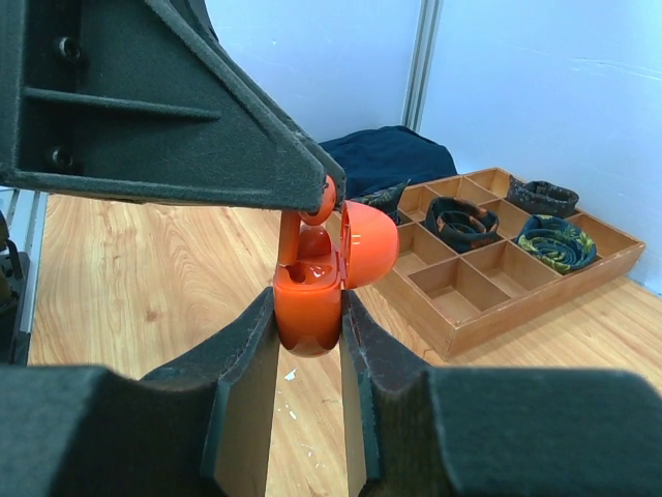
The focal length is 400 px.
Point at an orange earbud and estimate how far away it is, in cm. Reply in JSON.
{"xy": [313, 269], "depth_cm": 12.3}
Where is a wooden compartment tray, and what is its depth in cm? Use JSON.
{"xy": [460, 299], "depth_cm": 48.7}
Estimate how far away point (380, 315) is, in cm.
46.3
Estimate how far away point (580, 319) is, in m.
0.475
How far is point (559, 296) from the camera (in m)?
0.473
